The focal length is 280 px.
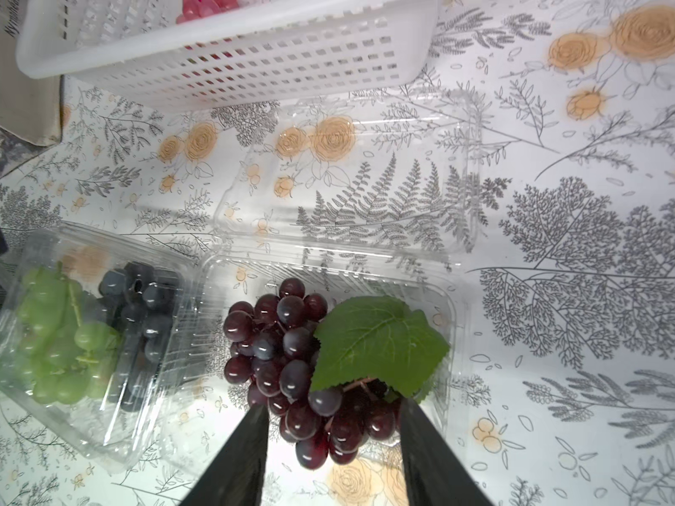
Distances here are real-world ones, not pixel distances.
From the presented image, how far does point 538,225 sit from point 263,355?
7.44 inches

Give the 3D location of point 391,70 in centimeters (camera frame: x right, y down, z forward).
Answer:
(3.8, -12.2, 20.5)

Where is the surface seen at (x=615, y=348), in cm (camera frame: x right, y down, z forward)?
(15.5, 5.0, 16.2)

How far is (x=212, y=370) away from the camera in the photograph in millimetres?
233

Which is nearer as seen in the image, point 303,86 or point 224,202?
point 303,86

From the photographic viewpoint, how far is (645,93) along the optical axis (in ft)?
0.596

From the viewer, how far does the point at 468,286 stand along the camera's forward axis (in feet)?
0.622

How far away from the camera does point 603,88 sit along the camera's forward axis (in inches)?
7.44

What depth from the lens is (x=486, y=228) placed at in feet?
0.634

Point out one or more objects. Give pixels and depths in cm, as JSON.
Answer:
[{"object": "white basket", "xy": [271, 56], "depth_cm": 19.2}, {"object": "dark purple grapes", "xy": [285, 349], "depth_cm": 15.7}, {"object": "desk", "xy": [579, 262], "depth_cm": 17.5}, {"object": "containers", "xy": [359, 265], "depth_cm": 21.4}]

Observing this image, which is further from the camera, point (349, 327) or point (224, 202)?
point (224, 202)

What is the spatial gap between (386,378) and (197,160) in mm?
267

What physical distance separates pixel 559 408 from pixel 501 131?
167 mm

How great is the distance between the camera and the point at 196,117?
0.977 feet

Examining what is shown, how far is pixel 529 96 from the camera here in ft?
0.661

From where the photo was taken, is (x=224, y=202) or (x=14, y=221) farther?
(x=14, y=221)

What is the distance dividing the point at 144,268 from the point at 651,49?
14.58 inches

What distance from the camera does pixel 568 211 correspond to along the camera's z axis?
0.596 ft
